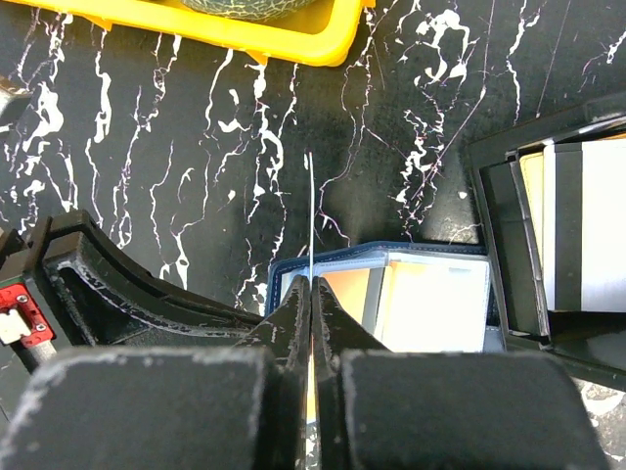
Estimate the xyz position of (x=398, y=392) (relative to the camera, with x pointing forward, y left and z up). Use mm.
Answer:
(32, -7, -13)

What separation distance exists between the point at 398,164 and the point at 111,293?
0.590 ft

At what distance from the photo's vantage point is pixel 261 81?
0.851ft

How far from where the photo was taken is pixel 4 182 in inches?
12.86

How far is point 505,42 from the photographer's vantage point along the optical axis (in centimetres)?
22.0

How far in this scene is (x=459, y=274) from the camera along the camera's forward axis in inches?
9.03

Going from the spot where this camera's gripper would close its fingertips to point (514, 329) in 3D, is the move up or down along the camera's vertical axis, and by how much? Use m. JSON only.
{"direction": "down", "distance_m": 0.029}

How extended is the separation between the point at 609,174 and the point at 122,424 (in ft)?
0.78

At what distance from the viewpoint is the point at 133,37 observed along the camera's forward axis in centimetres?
28.1

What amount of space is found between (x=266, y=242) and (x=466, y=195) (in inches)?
5.33

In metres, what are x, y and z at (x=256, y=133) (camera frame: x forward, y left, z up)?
(0.264, 0.042, 0.073)

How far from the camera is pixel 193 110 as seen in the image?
27.4 centimetres

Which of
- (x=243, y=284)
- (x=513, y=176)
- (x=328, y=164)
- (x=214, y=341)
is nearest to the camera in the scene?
(x=214, y=341)

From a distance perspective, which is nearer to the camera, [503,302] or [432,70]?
[503,302]

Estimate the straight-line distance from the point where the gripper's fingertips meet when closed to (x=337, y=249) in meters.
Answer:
0.11

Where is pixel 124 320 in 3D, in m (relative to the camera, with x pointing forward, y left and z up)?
(0.133, 0.067, -0.028)

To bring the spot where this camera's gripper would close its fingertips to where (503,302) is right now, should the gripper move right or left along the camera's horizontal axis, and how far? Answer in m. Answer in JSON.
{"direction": "right", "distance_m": 0.102}

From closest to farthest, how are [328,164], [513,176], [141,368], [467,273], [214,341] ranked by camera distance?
[141,368]
[214,341]
[513,176]
[467,273]
[328,164]

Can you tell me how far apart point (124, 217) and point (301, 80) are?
17.2 centimetres

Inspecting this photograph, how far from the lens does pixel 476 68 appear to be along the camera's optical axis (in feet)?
0.74

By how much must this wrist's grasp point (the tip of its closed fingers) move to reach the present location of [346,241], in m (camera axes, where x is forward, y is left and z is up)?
(0.107, -0.022, 0.018)

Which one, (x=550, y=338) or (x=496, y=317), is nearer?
(x=550, y=338)

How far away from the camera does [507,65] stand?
8.70 inches

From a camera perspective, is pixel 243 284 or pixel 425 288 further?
pixel 243 284

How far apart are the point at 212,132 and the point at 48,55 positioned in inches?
6.25

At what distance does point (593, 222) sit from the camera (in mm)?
199

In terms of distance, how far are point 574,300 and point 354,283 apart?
0.396 feet
